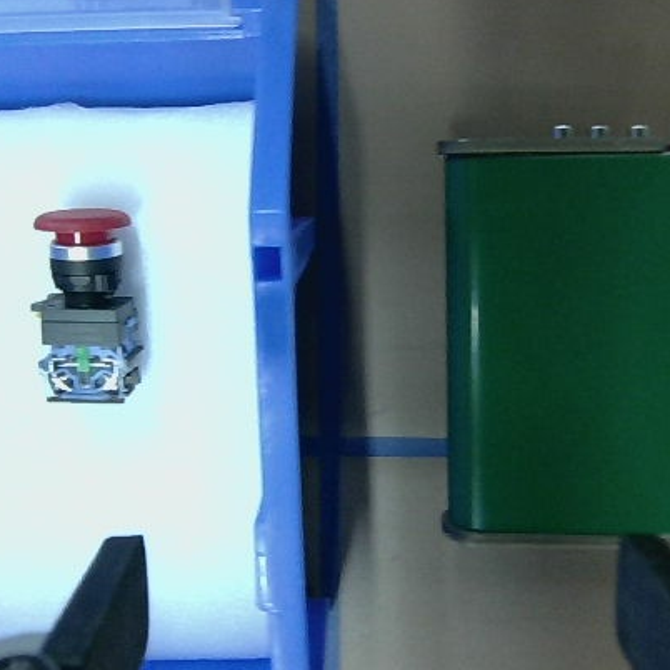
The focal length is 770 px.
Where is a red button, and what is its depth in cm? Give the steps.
Pixel: (79, 227)
Endpoints: (35, 227), (120, 227)
Size in the image = 120 - 35 = 85 px
True size ≈ 3.3 cm
Distance from the camera = focal length × true size / size in the image = 770 × 3.3 / 85 = 29.9 cm
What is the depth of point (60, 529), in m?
0.356
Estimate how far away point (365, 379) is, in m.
0.372
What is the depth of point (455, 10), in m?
0.348
